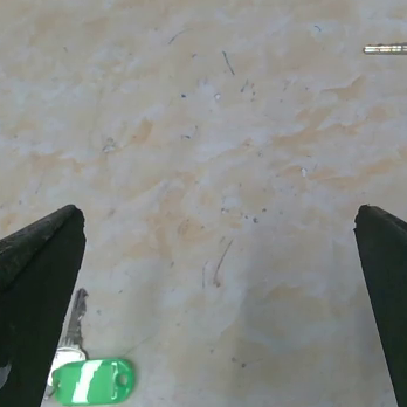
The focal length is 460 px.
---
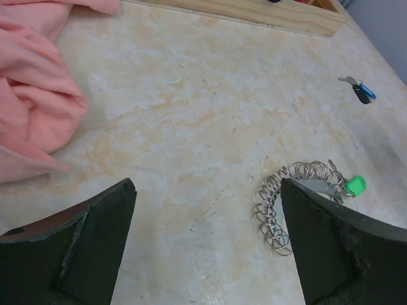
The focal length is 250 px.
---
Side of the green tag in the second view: right.
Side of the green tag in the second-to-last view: left.
